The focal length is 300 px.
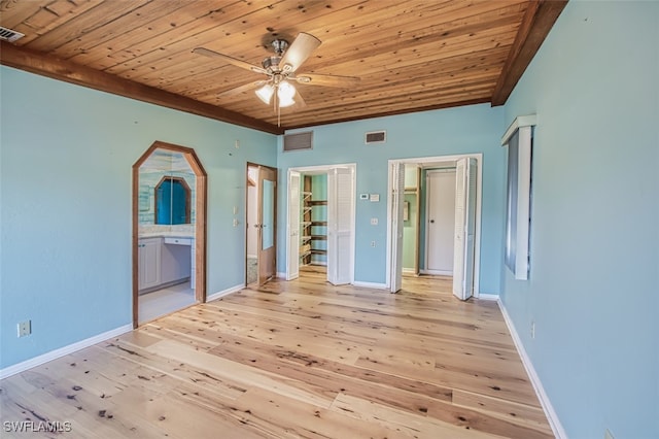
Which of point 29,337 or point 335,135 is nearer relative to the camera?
point 29,337

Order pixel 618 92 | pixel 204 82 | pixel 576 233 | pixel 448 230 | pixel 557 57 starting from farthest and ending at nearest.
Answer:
pixel 448 230 → pixel 204 82 → pixel 557 57 → pixel 576 233 → pixel 618 92

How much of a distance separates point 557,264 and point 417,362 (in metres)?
1.42

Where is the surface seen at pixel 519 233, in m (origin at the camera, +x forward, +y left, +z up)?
(2.59, -1.67, -0.12)

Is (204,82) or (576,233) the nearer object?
(576,233)

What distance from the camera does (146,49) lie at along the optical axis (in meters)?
2.64

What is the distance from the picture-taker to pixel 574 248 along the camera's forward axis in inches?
66.5

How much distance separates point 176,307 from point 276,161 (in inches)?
120

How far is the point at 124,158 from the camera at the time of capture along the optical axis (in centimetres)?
326

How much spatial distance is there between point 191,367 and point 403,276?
14.0 feet

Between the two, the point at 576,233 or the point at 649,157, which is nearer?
the point at 649,157

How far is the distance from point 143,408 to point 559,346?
2806mm

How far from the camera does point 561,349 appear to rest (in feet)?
6.00

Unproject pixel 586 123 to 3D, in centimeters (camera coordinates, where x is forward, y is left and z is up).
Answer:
(158, -137, 51)

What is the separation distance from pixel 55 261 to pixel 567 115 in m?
4.26

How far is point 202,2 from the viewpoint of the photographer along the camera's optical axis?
201 cm

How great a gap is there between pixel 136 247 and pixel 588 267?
4.02 meters

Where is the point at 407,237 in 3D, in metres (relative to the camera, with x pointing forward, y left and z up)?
(6.28, -1.65, -0.38)

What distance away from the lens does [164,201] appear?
532cm

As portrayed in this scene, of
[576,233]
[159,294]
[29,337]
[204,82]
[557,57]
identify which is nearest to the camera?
[576,233]

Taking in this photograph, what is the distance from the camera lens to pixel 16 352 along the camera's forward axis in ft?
8.25

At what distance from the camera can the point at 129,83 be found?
3260 millimetres

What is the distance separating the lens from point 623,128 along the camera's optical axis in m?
1.23
